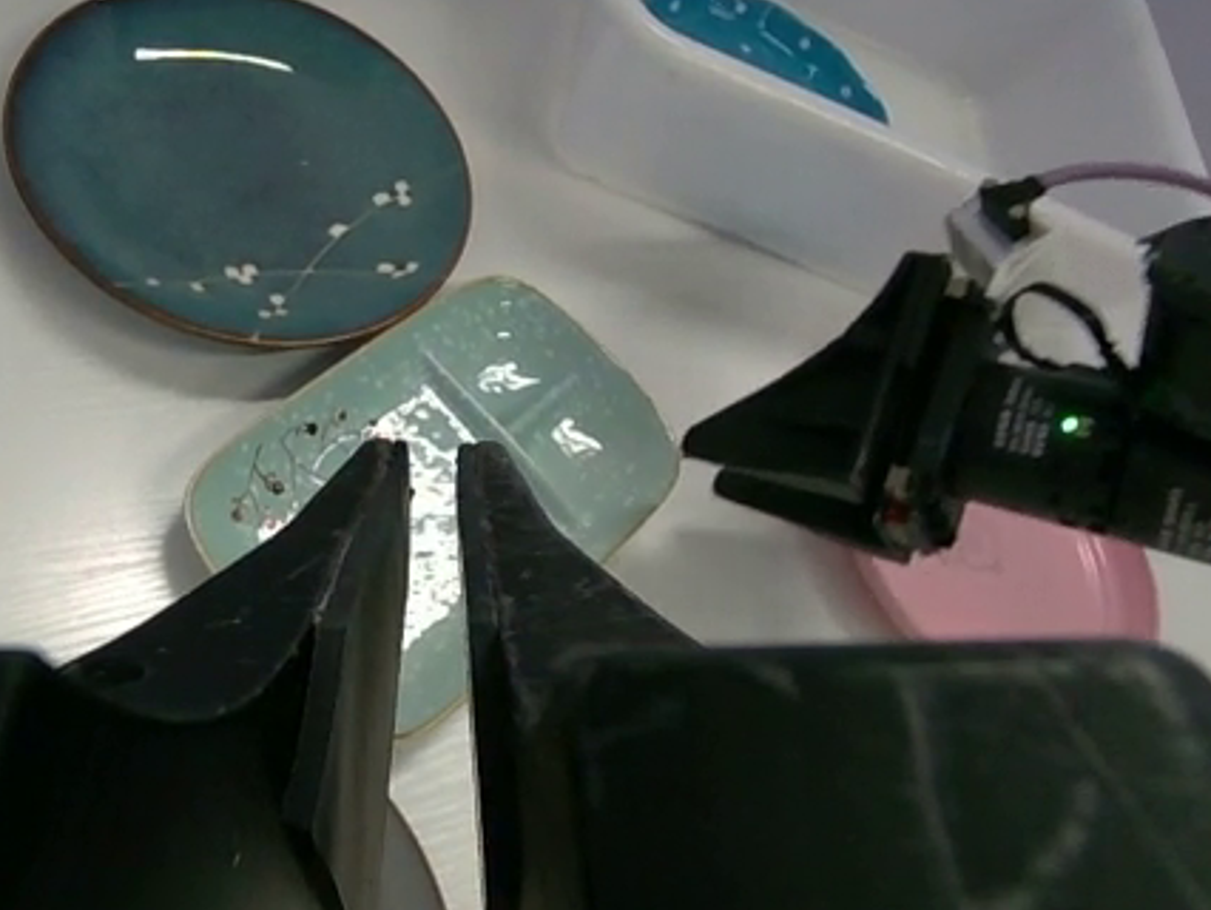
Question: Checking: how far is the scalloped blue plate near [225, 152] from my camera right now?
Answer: 0.52 m

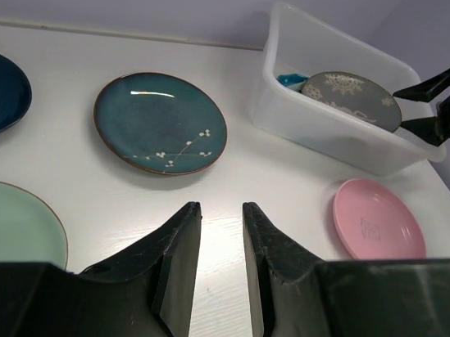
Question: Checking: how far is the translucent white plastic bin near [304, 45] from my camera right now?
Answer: 0.74 m

